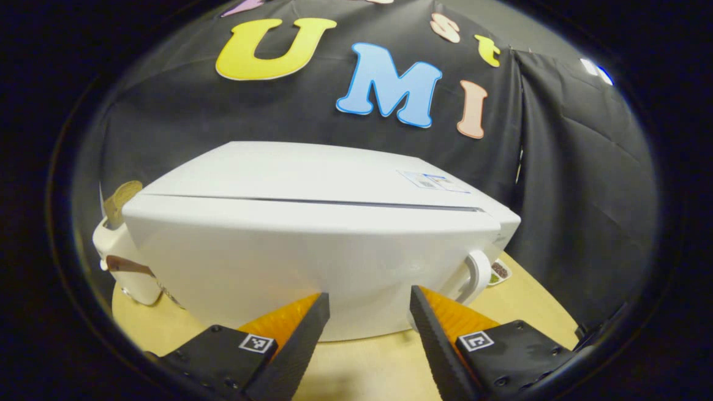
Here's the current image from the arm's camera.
In terms of distance to the camera, between the curved white handle at pixel x=479, y=276 and the white appliance at pixel x=219, y=247 the larger belongs to the curved white handle.
Comparing the white microwave oven at pixel x=317, y=242 and the spot at x=343, y=125, the smaller distance from the camera belongs to the white microwave oven at pixel x=317, y=242.
The spot at x=364, y=218 appears at a camera distance of 0.132 meters.
The z-distance from the camera to the spot at x=420, y=319 is 0.103 meters.
Checking the spot at x=325, y=161 against the spot at x=283, y=278, the farther from the camera turns out to be the spot at x=325, y=161.
